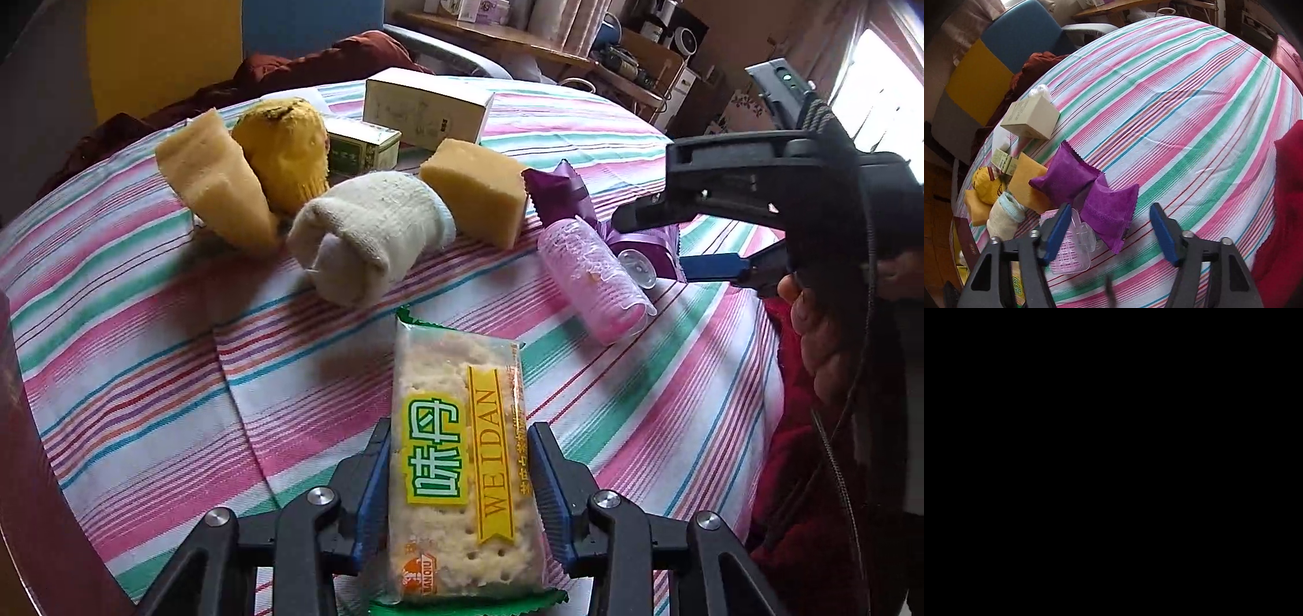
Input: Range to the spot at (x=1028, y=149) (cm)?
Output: roughly 22.3 cm
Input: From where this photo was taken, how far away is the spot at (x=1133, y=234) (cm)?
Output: roughly 12.6 cm
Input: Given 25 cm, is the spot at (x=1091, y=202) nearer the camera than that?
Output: yes
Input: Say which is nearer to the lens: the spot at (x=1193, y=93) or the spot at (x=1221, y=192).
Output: the spot at (x=1221, y=192)
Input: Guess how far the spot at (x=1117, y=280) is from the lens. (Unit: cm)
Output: roughly 11.3 cm
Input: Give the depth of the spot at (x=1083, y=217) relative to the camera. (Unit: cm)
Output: roughly 12.0 cm
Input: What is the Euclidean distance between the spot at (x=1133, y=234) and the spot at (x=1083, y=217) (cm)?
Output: roughly 5.1 cm
